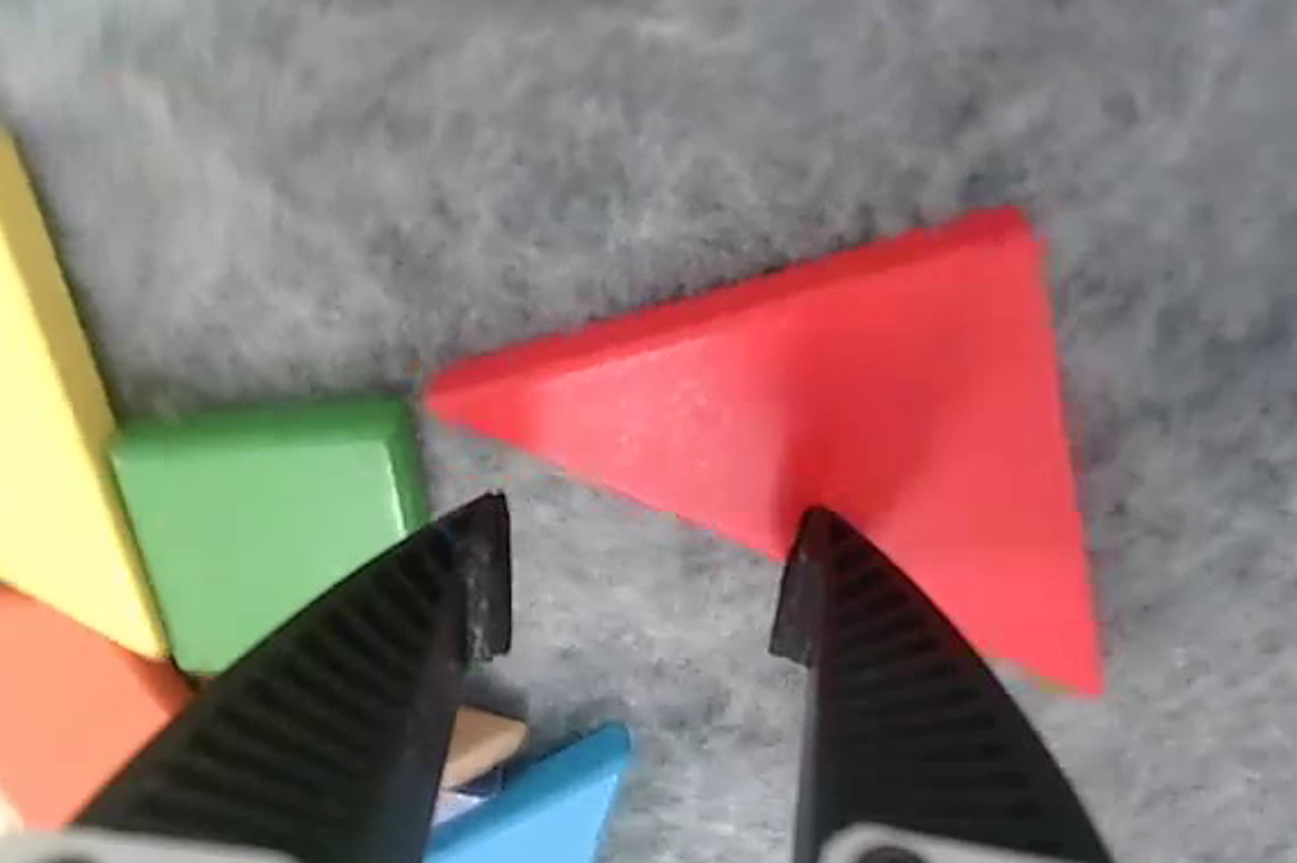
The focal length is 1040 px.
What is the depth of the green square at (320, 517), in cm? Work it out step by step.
True span ≈ 3.6 cm
Opposite edges: (140, 554), (425, 497)
Apparent span = √((425 − 140)² + (554 − 497)²) = 291 px
Distance = focal length × true span / apparent span = 1040 × 3.6 / 291 = 12.9 cm
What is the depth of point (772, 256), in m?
0.11
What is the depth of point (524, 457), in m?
0.13
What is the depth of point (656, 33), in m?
0.10
